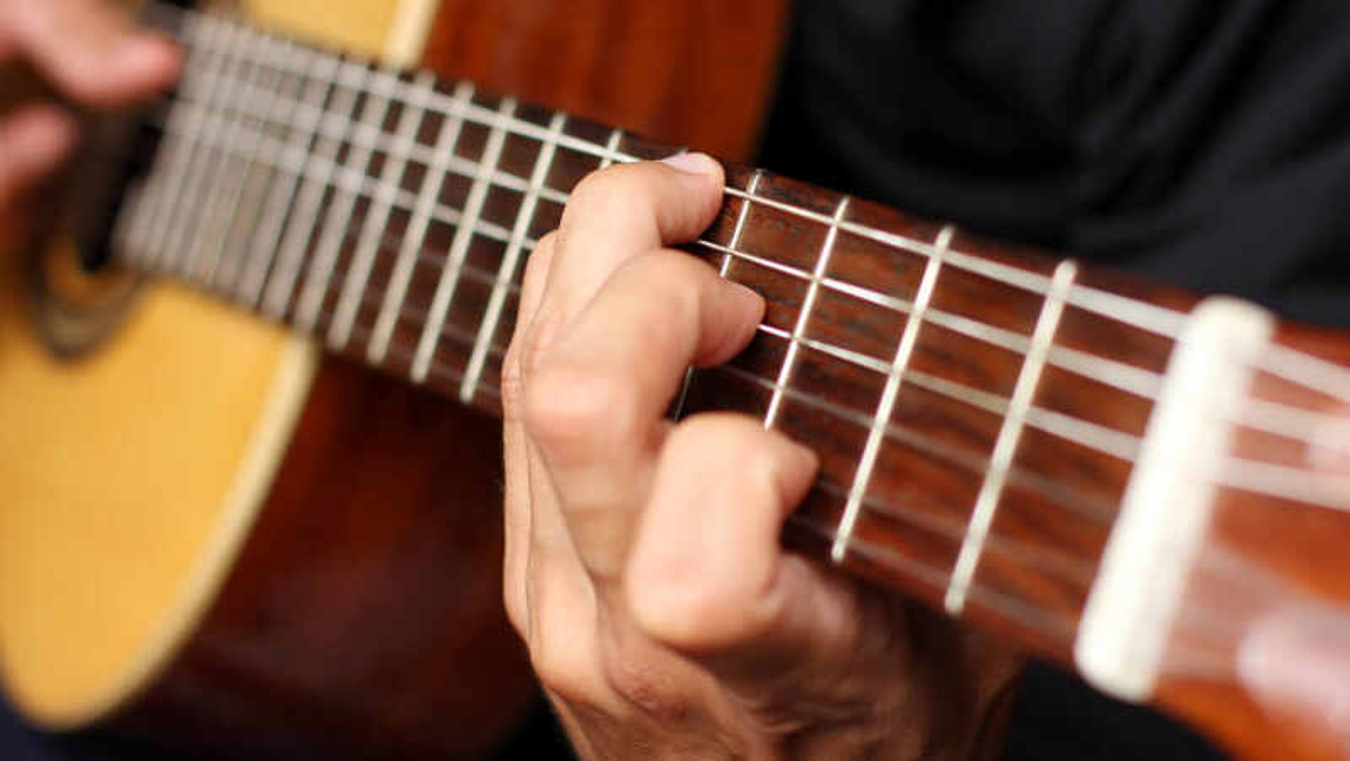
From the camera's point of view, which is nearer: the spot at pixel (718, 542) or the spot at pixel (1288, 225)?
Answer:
It looks like the spot at pixel (718, 542) is nearer.
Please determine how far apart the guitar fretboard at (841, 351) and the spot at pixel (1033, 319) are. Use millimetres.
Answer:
roughly 53 millimetres
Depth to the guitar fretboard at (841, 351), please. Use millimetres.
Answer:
Somewhere near 469 millimetres.
